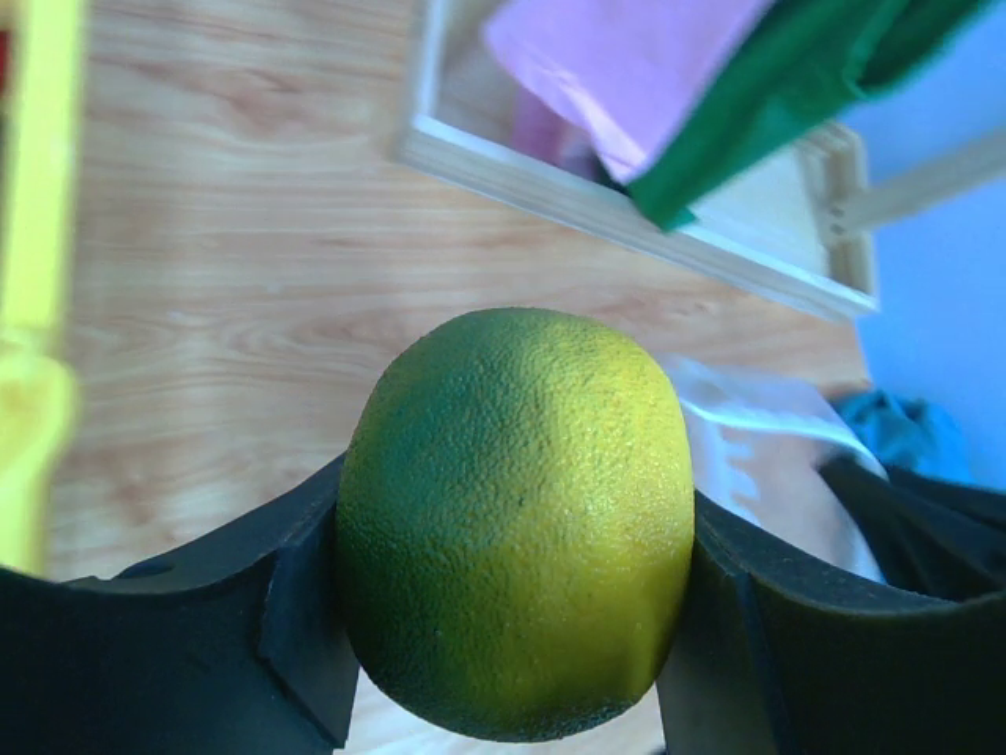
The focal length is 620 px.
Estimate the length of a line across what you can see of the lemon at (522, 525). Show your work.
Actual size ≈ 5.6 cm
Opposite edges: (337, 525), (693, 525)
Apparent size = 693 - 337 = 356 px
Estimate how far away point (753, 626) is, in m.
0.075
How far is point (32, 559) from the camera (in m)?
0.148
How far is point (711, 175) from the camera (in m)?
0.427
